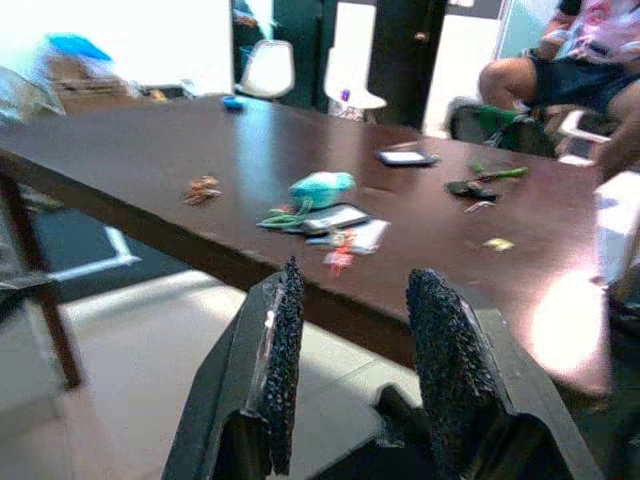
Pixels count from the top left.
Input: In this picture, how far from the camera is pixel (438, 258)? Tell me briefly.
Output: Pixel (438, 258) appears at a camera distance of 42.1 centimeters.
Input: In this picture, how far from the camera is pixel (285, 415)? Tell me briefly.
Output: Pixel (285, 415) appears at a camera distance of 7.5 centimeters.
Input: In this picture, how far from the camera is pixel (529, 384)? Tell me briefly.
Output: Pixel (529, 384) appears at a camera distance of 7.0 centimeters.
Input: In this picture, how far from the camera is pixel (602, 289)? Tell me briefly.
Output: Pixel (602, 289) appears at a camera distance of 38.1 centimeters.
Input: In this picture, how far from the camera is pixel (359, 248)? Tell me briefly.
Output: Pixel (359, 248) appears at a camera distance of 43.0 centimeters.
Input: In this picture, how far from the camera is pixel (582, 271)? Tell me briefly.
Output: Pixel (582, 271) appears at a camera distance of 40.9 centimeters.
